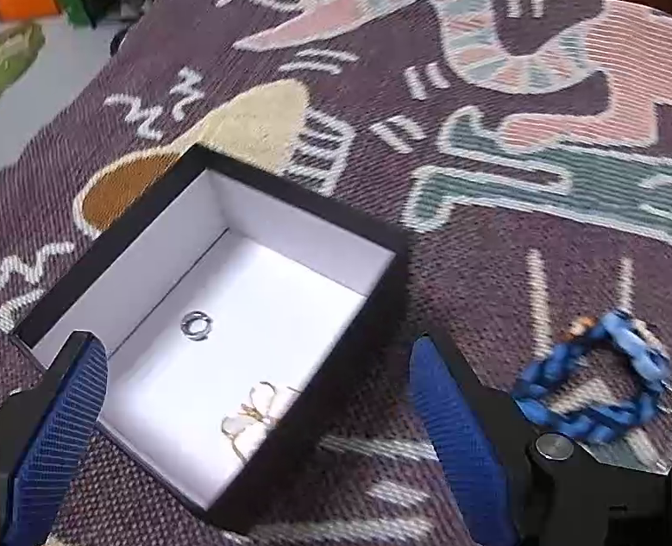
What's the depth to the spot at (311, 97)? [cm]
Its depth is about 31.8 centimetres.
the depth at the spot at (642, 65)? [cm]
Estimated at 30.1 centimetres.
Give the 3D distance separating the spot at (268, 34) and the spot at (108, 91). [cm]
Roughly 12.6 centimetres.
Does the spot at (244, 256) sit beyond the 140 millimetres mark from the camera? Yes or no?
yes
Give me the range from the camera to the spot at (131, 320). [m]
The camera is 0.226 metres from the spot at (131, 320).
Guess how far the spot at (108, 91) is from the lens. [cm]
Roughly 33.6 centimetres from the viewpoint.
